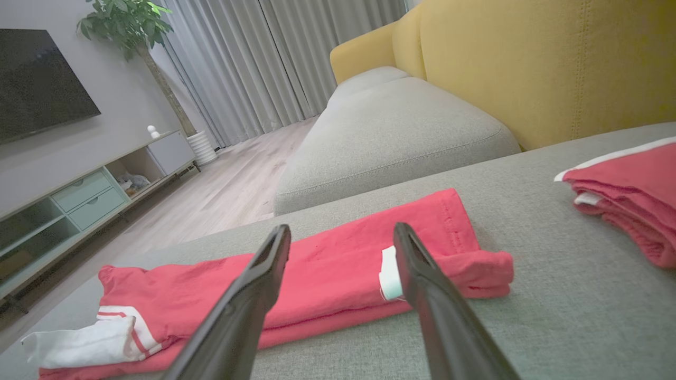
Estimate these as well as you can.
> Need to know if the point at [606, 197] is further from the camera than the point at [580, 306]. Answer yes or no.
Yes
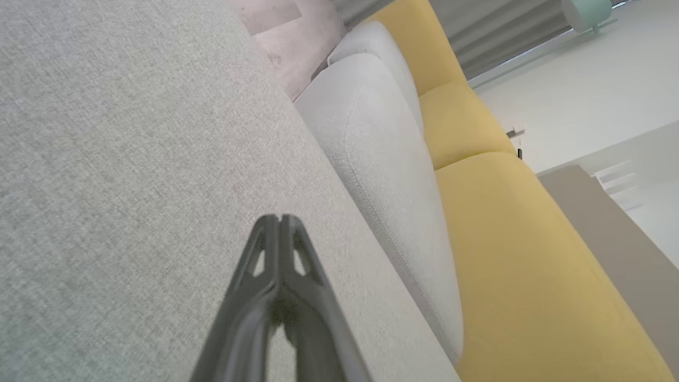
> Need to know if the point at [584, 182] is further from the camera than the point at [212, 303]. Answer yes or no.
Yes
